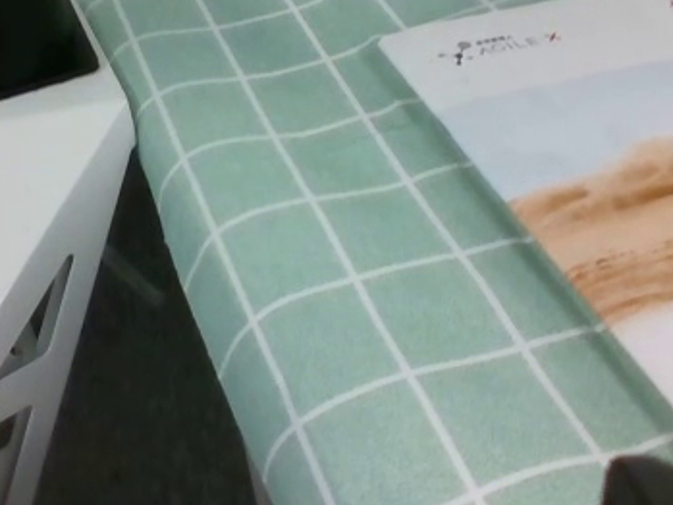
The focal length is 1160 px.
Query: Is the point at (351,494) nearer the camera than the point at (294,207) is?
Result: Yes
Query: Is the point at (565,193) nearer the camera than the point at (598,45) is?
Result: Yes
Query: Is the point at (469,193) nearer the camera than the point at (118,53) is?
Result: Yes
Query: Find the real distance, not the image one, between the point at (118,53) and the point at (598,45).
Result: 0.22m
